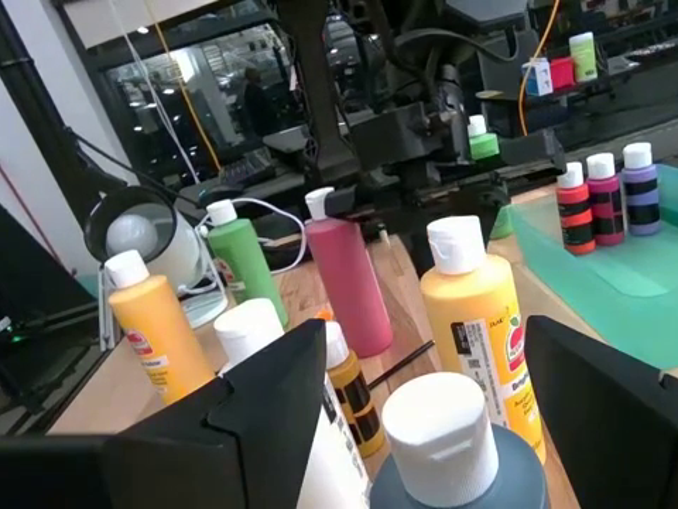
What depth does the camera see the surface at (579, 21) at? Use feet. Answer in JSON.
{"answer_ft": 10.7}

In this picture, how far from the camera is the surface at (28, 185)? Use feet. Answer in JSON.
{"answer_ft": 11.4}

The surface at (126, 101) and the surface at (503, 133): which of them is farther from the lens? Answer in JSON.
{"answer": "surface at (126, 101)"}

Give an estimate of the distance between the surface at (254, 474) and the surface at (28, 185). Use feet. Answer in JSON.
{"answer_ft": 13.3}

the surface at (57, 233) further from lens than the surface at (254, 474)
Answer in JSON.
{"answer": true}

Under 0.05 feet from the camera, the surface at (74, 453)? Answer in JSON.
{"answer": false}

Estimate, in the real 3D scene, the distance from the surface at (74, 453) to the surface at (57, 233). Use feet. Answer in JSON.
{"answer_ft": 13.4}

